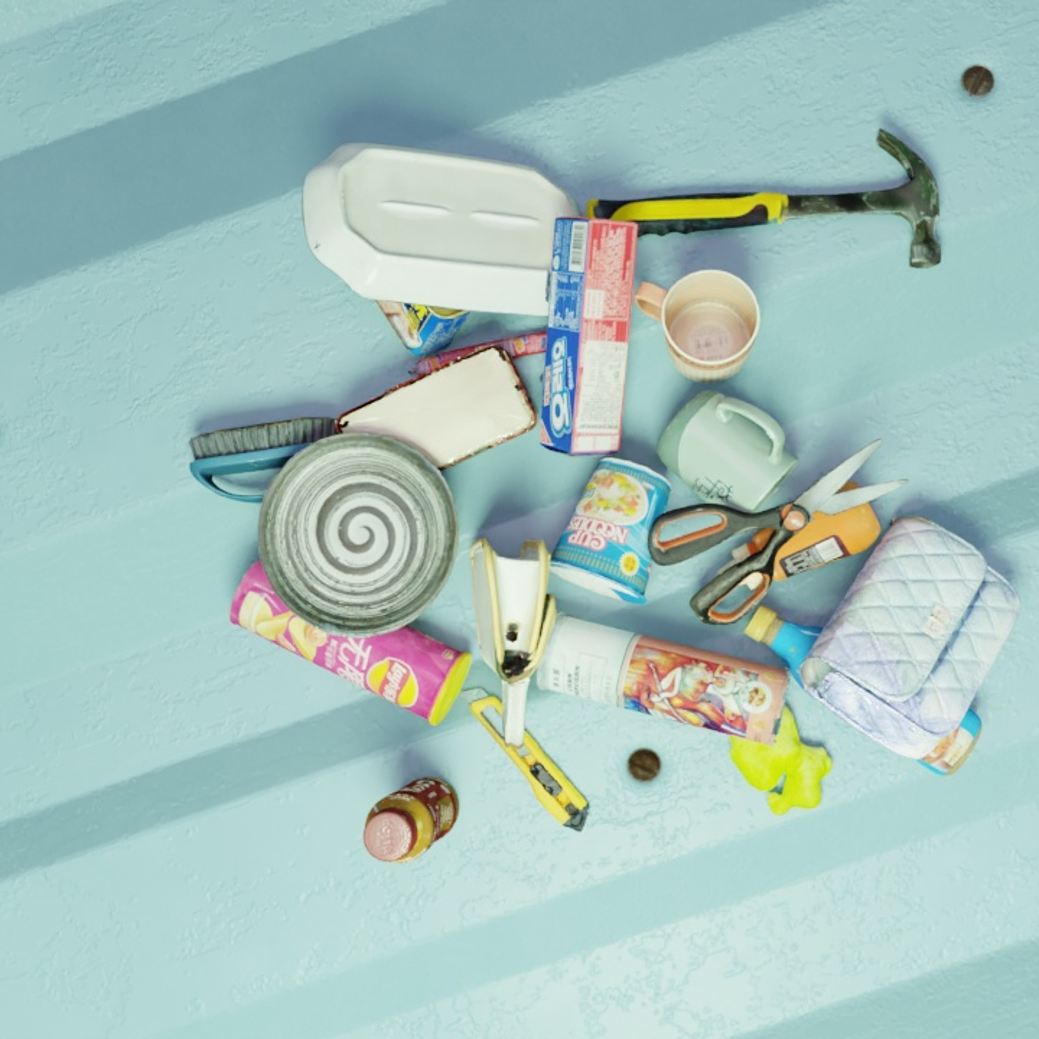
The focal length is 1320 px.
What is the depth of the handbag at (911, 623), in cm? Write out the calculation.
Opposite edges: (974, 547), (856, 729)
Physical size across the view ≈ 18.5 cm
Size in pixels = √((974 - 856)² + (729 - 547)²) = 217 px
Depth = focal length · physical size / size in pixels = 1320 · 18.5 / 217 = 112.5 cm
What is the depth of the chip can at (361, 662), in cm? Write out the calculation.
Opposite edges: (236, 588), (459, 692)
Physical size across the view ≈ 22.1 cm
Size in pixels = √((459 - 236)² + (692 - 588)²) = 246 px
Depth = focal length · physical size / size in pixels = 1320 · 22.1 / 246 = 118.6 cm
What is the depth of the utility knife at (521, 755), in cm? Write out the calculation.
Opposite edges: (469, 691), (584, 827)
Physical size across the view ≈ 16.1 cm
Size in pixels = √((584 - 469)² + (827 - 691)²) = 178 px
Depth = focal length · physical size / size in pixels = 1320 · 16.1 / 178 = 119.4 cm
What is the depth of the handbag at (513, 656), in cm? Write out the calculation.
Opposite edges: (489, 543), (509, 746)
Physical size across the view ≈ 17.6 cm
Size in pixels = √((509 - 489)² + (746 - 543)²) = 204 px
Depth = focal length · physical size / size in pixels = 1320 · 17.6 / 204 = 113.9 cm
